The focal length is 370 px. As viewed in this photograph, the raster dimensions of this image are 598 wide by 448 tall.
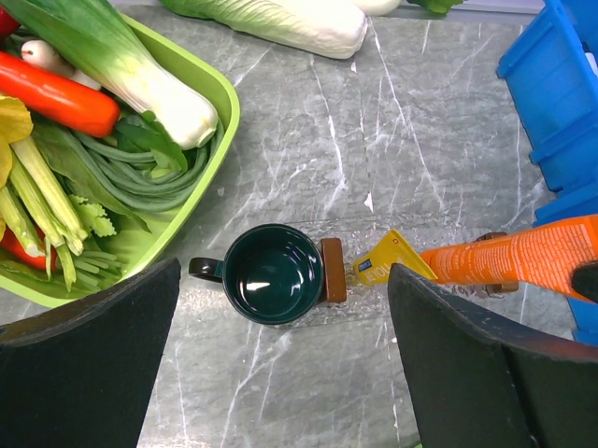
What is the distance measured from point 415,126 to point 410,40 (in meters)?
0.141

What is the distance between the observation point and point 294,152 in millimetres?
452

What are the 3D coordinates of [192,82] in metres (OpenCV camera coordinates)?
(-0.116, -0.158, 0.401)

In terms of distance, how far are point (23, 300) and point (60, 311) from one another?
0.361 m

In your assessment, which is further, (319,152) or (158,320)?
(319,152)

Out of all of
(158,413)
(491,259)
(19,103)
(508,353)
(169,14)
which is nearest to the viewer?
(508,353)

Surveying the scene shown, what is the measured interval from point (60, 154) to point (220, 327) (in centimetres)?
23.8

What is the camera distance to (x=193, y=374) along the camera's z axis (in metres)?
0.370

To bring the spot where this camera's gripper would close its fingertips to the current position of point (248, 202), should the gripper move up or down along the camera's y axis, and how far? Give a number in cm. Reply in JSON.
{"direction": "up", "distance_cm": 4.6}

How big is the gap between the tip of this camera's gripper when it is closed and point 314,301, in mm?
173

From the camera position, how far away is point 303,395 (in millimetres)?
376

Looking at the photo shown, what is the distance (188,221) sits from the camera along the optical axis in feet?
1.355

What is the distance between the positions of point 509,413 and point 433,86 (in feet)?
1.700

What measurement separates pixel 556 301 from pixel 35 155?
1.925ft

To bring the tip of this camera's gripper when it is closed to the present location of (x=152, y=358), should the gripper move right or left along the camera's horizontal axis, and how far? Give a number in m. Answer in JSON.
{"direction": "left", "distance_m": 0.043}

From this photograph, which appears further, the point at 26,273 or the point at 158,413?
the point at 158,413

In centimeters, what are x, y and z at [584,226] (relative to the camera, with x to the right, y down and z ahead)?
(13.8, 0.0, 17.5)

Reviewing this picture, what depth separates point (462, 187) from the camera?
18.33 inches

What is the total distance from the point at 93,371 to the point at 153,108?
12.94 inches

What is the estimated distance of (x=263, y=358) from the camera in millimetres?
382

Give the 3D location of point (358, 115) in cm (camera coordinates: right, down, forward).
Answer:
(7.9, -14.5, 47.7)

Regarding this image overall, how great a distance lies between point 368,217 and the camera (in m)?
0.439

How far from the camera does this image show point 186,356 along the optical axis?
37.4 cm

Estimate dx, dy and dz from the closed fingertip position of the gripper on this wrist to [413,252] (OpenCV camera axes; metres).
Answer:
(0.088, 0.001, 0.111)

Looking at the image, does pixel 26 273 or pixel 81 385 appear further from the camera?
pixel 26 273

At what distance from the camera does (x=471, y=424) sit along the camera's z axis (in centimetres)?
7.8

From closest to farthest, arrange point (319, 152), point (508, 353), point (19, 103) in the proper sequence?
1. point (508, 353)
2. point (19, 103)
3. point (319, 152)
